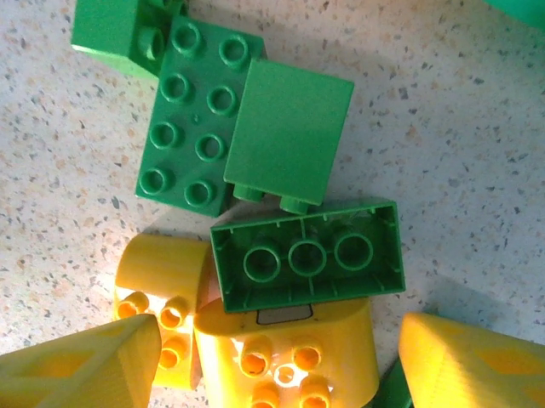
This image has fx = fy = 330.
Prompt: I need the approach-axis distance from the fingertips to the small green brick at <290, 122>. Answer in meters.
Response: 0.033 m

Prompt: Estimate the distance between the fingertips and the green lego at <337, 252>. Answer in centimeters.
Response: 3.6 cm

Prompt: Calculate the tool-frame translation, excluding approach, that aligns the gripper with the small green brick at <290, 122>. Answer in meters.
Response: right 0.004 m, then up 0.051 m

